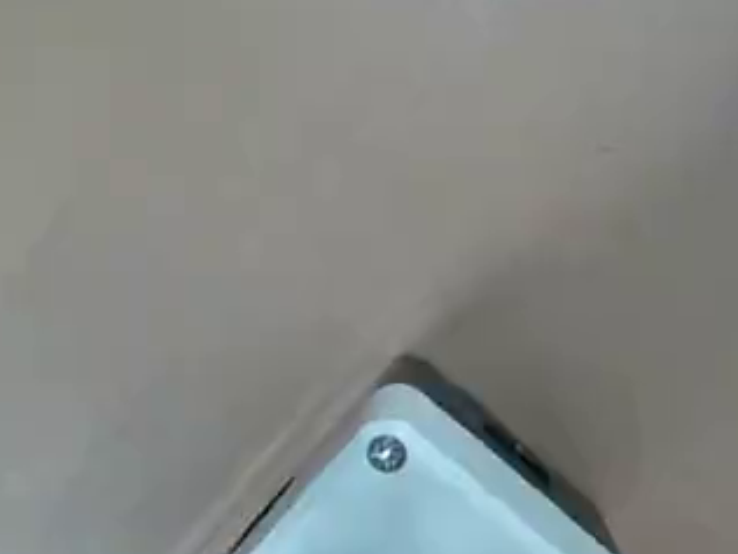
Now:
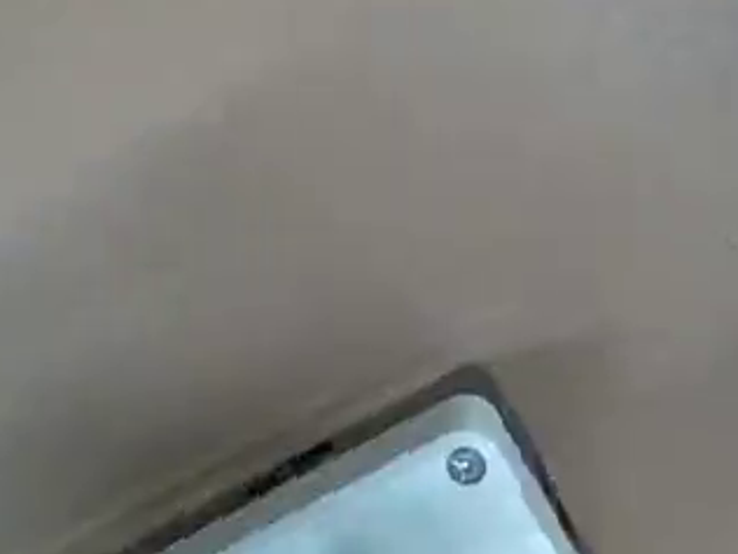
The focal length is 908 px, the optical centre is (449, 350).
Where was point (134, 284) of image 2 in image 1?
[71, 389]
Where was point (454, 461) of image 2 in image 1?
[374, 453]
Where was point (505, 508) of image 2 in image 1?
[440, 481]
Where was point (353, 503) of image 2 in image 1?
[301, 525]
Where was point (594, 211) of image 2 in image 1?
[470, 167]
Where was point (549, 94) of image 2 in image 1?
[386, 73]
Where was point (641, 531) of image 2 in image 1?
[629, 456]
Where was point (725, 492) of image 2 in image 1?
[696, 390]
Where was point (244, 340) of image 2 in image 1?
[190, 405]
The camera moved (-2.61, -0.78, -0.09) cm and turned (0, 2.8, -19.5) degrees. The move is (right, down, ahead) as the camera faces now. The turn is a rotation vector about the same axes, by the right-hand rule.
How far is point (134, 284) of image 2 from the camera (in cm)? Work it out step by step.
In image 1: (71, 389)
Lens distortion: small
With the camera's turn undone = (71, 389) rotated by (0, -2.8, 19.5) degrees = (28, 251)
Shift in x = 28 − 134 = -106 px
Pixels from centre = 28 − 449 = -421 px
Depth = (focal length × move right − pixels from centre × move ahead) ÷ shift = (908 × (-2.61) − (-421) × (-0.09)) ÷ (-106) = (-2369.88 − 37.89) ÷ (-106) = -2407.77 ÷ (-106) = 22.7 cm
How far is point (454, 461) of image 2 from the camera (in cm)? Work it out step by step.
In image 1: (374, 453)
Lens distortion: small
With the camera's turn undone = (374, 453) rotated by (0, -2.8, 19.5) degrees = (300, 415)
Shift in x = 300 − 454 = -154 px
Pixels from centre = 300 − 449 = -149 px
Depth = (focal length × move right − pixels from centre × move ahead) ÷ shift = (908 × (-2.61) − (-149) × (-0.09)) ÷ (-154) = (-2369.88 − 13.41) ÷ (-154) = -2383.29 ÷ (-154) = 15.5 cm
